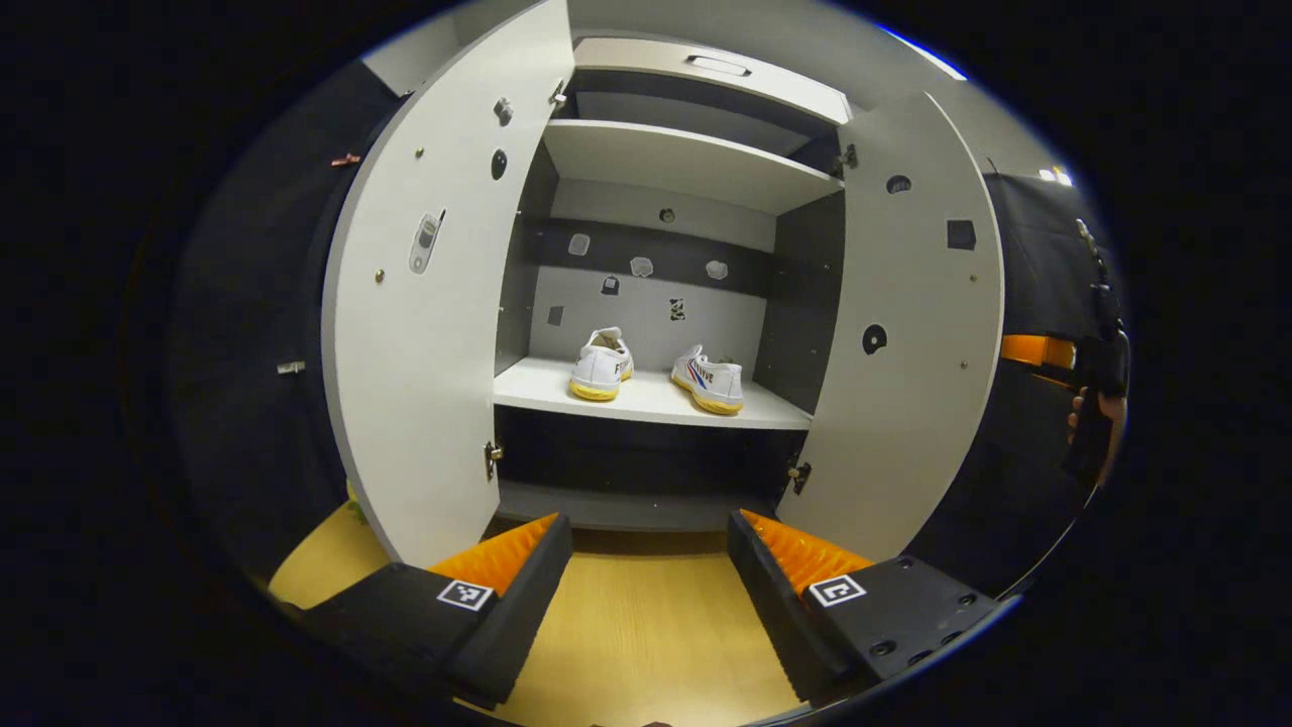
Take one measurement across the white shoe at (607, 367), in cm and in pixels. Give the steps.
Actual size ~ 7.6 cm
Opposite edges: (581, 350), (625, 380)
Apparent size = sqrt((625 - 581)**2 + (380 - 350)**2) = 53 px
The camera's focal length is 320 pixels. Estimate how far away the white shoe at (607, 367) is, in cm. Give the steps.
Distance from the camera = focal length * actual size / apparent size = 320 * 7.6 / 53 = 45.9 cm
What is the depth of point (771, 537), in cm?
10.9
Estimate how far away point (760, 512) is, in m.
0.453
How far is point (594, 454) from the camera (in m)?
0.606
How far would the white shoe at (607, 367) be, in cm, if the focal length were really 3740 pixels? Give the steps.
Distance from the camera = focal length * actual size / apparent size = 3740 * 7.6 / 53 = 536.3 cm
